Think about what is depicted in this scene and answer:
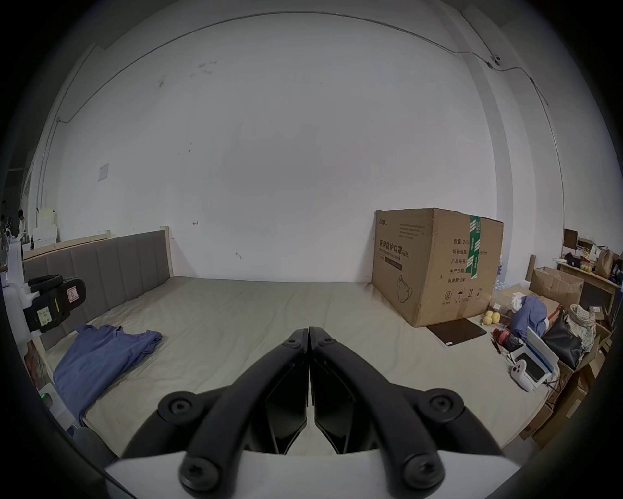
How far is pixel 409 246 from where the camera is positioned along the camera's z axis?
2.525 ft

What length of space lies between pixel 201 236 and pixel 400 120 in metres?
1.672

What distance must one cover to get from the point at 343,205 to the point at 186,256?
119.5cm

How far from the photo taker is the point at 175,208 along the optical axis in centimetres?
111.5

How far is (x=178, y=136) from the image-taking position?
1.013m

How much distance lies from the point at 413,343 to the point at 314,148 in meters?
1.186

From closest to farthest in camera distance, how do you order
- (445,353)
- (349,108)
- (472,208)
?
(445,353) → (349,108) → (472,208)

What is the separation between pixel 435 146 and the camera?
1071mm

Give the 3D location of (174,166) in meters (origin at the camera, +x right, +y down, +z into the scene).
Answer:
(-1.046, -0.632, 1.057)

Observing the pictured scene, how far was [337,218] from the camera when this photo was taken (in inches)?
46.39

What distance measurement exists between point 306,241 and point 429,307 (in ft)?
2.672

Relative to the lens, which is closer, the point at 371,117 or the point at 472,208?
the point at 371,117

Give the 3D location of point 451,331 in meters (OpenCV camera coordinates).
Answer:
(0.596, 0.348, 0.591)

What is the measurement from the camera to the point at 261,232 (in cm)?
117.5

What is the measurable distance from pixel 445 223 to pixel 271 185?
993 mm

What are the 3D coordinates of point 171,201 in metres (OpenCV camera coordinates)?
(-1.063, -0.363, 1.103)

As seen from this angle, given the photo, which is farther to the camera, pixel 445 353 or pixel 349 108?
pixel 349 108

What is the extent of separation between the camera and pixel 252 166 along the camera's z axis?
1.096m

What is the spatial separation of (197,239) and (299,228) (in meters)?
0.749

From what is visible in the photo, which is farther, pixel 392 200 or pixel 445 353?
pixel 392 200

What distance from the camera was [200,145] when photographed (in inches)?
41.07

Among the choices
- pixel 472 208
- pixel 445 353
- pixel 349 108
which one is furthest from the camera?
pixel 472 208

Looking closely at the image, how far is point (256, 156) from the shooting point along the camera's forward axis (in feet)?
3.555
